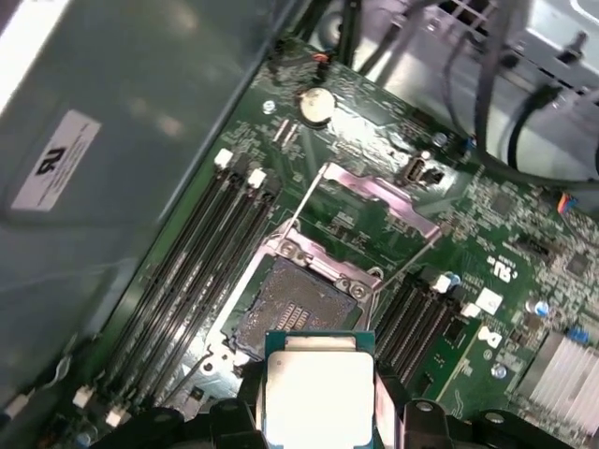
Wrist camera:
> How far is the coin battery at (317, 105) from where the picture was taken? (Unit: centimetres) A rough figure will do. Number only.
21
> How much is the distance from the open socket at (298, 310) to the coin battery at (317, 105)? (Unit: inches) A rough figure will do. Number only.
5
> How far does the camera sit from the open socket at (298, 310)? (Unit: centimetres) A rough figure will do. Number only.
21
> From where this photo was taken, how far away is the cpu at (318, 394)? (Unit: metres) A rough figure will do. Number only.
0.15
